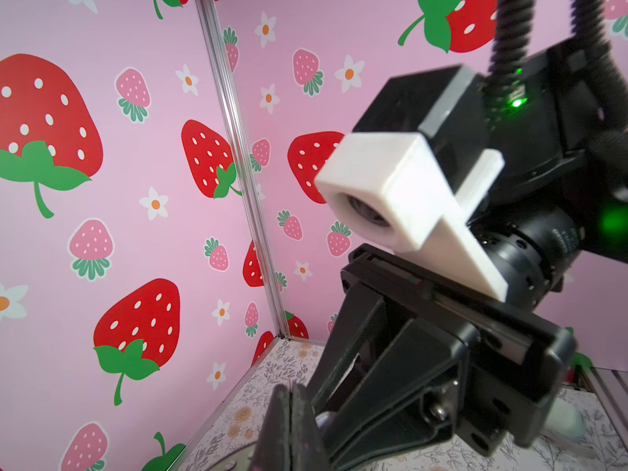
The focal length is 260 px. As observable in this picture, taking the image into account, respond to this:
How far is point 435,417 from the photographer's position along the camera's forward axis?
0.124 meters

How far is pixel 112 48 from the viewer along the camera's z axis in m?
0.485

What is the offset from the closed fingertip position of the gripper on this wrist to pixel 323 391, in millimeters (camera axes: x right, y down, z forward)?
(13, 11, 26)

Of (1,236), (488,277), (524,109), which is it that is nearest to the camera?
(488,277)

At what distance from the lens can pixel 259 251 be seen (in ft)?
2.688

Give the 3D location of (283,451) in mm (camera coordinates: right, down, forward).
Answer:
(-8, 52, 65)

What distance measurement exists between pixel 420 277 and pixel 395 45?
0.549 meters

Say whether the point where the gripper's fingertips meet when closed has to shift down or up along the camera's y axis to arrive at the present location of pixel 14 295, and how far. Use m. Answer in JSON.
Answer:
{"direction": "down", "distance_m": 0.025}

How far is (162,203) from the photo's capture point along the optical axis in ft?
1.806

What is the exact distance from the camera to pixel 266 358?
76.6cm

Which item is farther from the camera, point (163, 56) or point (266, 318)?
point (266, 318)

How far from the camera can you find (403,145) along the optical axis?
7.4 centimetres

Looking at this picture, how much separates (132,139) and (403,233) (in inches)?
23.68

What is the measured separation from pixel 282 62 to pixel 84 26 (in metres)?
0.383

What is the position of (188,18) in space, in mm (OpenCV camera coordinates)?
(-312, -497, 644)

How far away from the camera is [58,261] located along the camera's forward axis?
387 mm

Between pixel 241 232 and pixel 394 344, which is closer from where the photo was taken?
pixel 394 344

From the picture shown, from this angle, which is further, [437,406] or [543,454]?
[543,454]

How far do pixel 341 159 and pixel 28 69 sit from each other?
570 millimetres

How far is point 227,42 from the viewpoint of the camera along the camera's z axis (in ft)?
2.267

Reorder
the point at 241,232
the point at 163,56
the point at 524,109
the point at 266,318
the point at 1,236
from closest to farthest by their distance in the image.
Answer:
the point at 524,109 < the point at 1,236 < the point at 163,56 < the point at 241,232 < the point at 266,318

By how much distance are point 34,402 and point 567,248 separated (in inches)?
24.83

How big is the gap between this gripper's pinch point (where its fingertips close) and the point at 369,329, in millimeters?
54

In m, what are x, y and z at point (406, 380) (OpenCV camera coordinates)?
(0.036, 0.053, 0.105)

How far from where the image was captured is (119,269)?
0.465m

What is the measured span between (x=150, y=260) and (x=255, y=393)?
0.401 metres

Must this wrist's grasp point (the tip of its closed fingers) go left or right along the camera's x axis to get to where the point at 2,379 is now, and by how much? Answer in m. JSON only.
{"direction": "left", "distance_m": 0.426}
